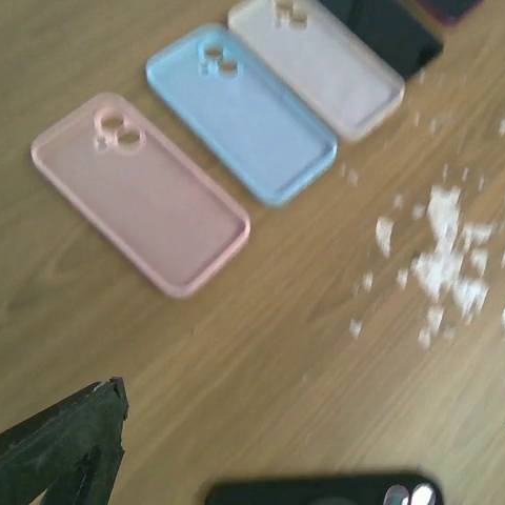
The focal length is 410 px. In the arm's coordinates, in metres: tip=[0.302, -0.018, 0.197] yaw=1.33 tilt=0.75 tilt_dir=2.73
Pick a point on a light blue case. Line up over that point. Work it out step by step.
Light blue case: at (263, 132)
Going straight down, the gripper lands at: (274, 391)
Offset right in the image ~ -0.012 m
Offset up in the image ~ 0.191 m
Image right, in the arm's axes = (cos(yaw), sin(yaw)) = (cos(1.33), sin(1.33)) = (0.238, 0.971)
Image up, in the arm's axes = (-sin(yaw), cos(yaw)) = (-0.971, 0.238)
Move = offset right * image right + offset up * image up = -0.012 * (0.238, 0.971) + 0.191 * (-0.971, 0.238) = (-0.188, 0.034) m
Goal = tip + move = (0.302, -0.018) + (-0.188, 0.034) = (0.114, 0.016) m
Length of the move = sqrt((-0.188)**2 + 0.034**2) = 0.191 m
Already lined up (within 0.02 m)? 0.191 >= 0.02, so no
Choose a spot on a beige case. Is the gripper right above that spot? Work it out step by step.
Beige case: at (314, 53)
Going straight down, the gripper lands at: (274, 391)
Offset right in the image ~ 0.029 m
Offset up in the image ~ 0.272 m
Image right, in the arm's axes = (cos(yaw), sin(yaw)) = (cos(1.33), sin(1.33)) = (0.238, 0.971)
Image up, in the arm's axes = (-sin(yaw), cos(yaw)) = (-0.971, 0.238)
Move = offset right * image right + offset up * image up = 0.029 * (0.238, 0.971) + 0.272 * (-0.971, 0.238) = (-0.257, 0.093) m
Goal = tip + move = (0.302, -0.018) + (-0.257, 0.093) = (0.045, 0.075) m
Length of the move = sqrt((-0.257)**2 + 0.093**2) = 0.273 m
Lined up (within 0.02 m)? 0.273 >= 0.02, so no
